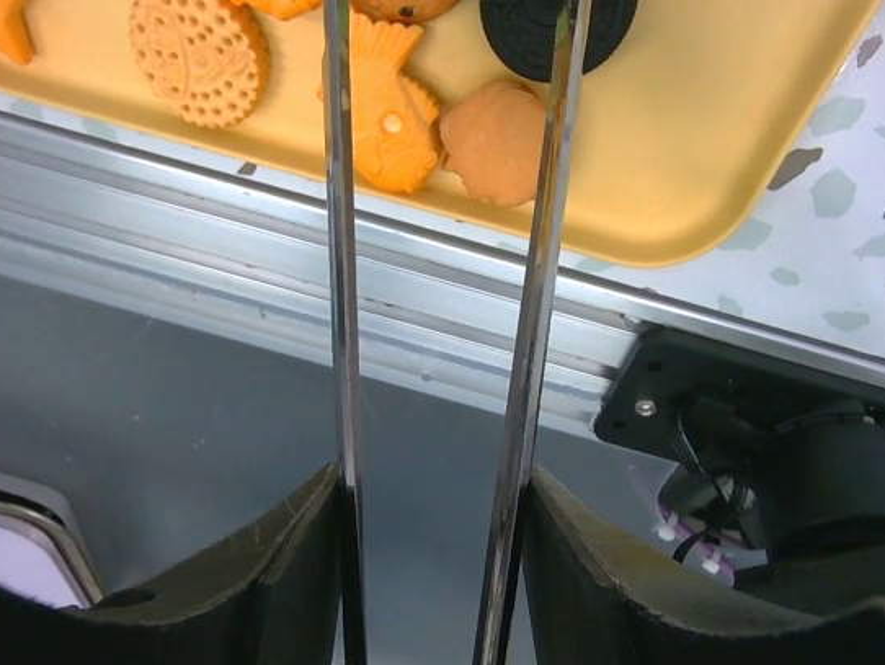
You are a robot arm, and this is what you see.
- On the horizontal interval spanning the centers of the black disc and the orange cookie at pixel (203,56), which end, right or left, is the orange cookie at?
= left
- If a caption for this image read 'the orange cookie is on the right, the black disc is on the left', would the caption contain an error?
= yes
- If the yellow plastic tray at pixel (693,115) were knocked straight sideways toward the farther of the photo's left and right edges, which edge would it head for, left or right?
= left
